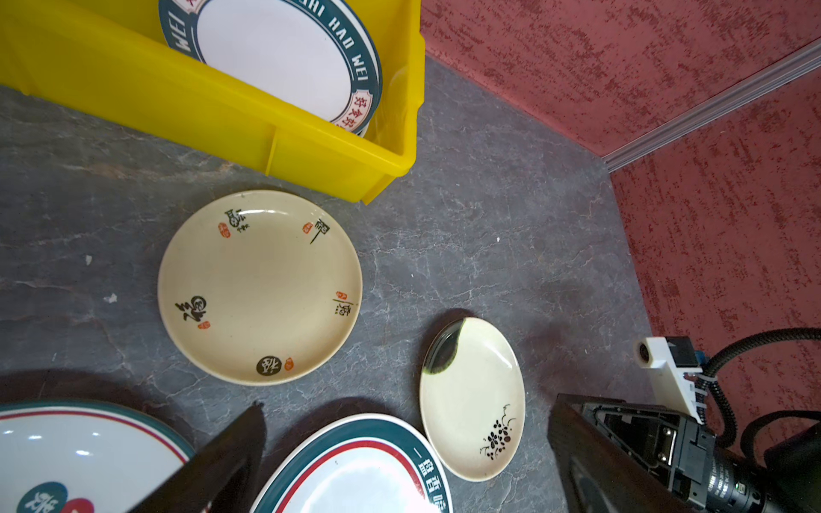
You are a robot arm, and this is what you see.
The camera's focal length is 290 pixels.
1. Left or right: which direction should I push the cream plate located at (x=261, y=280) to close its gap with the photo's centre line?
right
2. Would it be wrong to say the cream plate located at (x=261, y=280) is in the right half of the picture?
yes
